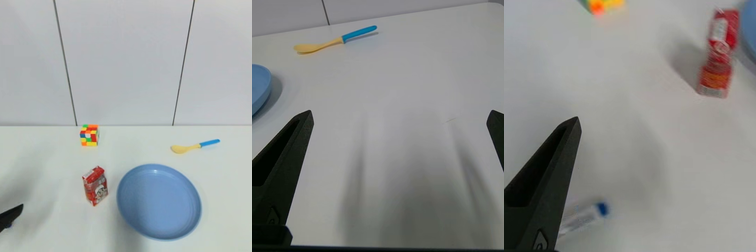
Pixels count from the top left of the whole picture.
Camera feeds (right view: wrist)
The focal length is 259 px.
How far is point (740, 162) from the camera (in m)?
0.278
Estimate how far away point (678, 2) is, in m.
0.404
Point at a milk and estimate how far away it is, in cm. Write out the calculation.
Pixel: (718, 54)
Opposite edges: (711, 96), (727, 8)
Size in the image = sqrt((727 - 711)^2 + (96 - 8)^2) = 89 px
Actual size: about 9.6 cm
Distance = focal length * actual size / size in the image = 259 * 9.6 / 89 = 27.9 cm
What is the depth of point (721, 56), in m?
0.256
